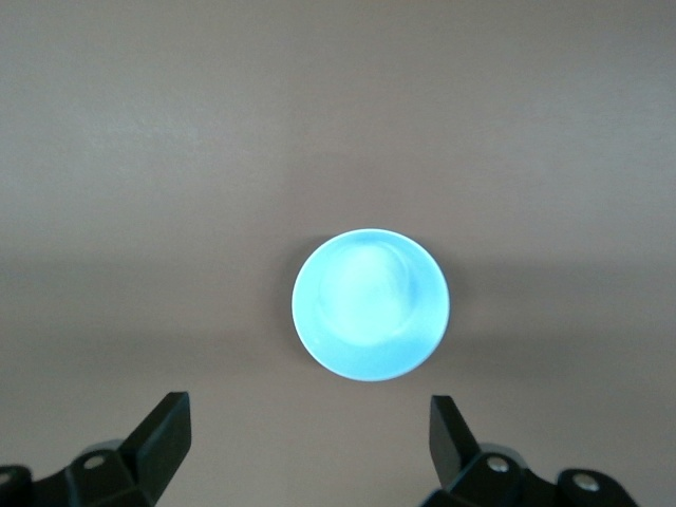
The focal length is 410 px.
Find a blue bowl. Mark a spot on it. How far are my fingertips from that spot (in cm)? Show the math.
Where the fingertips would meet: pixel (313, 404), depth ≈ 16.4 cm
Blue bowl: pixel (372, 298), depth ≈ 35.3 cm
Forward = object depth − fingertip depth = 35.3 − 16.4 = 18.9 cm
Right of the fingertips ≈ 3.8 cm
Down from the fingertips ≈ -2.3 cm
Straight-line distance = √(forward² + right² + down²) = √(18.9² + 3.8² + (-2.3)²) = 19.4 cm
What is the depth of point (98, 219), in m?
0.350
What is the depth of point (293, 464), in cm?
38.2
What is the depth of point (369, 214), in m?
0.346
